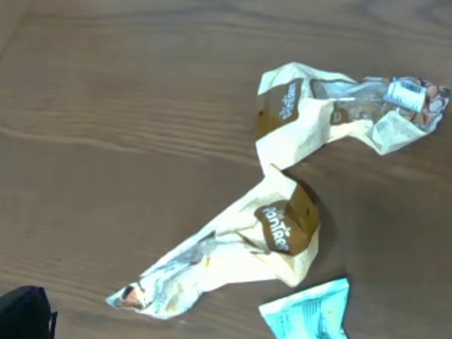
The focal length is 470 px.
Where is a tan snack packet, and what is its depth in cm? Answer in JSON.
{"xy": [255, 244], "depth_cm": 44.3}
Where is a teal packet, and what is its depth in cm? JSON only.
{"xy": [303, 316], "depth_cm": 40.4}
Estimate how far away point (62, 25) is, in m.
0.712
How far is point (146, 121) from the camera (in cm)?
59.3
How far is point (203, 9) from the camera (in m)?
0.675
